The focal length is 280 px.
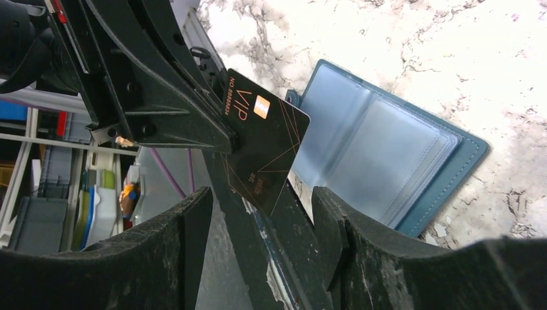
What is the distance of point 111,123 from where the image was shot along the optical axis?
0.192 m

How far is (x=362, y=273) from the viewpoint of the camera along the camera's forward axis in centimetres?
7.1

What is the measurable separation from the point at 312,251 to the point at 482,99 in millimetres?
170

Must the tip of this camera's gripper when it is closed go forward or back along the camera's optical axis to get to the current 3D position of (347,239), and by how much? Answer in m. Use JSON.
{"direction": "back", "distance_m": 0.064}

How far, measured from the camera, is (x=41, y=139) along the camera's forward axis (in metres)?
2.077

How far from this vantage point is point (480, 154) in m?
0.151

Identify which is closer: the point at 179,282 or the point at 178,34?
the point at 179,282

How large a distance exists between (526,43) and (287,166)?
0.463 feet

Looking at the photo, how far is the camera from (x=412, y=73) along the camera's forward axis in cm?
19.3

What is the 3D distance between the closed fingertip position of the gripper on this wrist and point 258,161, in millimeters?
24

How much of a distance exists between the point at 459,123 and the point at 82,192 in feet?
7.922

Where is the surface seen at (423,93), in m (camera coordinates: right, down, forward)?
(0.099, -0.042, 0.185)

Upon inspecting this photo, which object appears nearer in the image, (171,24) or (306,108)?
(171,24)

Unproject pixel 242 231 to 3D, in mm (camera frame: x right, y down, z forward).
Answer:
(-39, 89, 335)

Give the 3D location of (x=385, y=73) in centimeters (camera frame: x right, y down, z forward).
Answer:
(8.3, -6.3, 21.1)

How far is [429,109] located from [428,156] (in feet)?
0.114

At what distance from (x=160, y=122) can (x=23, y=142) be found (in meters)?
2.614

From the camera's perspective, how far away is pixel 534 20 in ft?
0.472

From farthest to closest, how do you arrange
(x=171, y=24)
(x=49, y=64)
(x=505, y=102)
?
(x=49, y=64) → (x=171, y=24) → (x=505, y=102)

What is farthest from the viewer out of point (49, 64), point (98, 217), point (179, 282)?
point (98, 217)

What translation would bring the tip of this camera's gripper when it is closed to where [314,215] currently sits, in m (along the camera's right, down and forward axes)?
(0.028, 0.013, 0.000)

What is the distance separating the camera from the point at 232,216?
36.0cm

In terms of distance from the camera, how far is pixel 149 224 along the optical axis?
92 mm

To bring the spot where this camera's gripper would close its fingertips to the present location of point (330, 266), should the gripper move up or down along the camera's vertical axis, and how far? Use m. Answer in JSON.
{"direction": "down", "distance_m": 0.024}

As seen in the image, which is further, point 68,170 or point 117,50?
point 68,170

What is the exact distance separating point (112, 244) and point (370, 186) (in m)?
0.164

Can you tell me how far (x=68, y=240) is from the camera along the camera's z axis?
176.6 centimetres
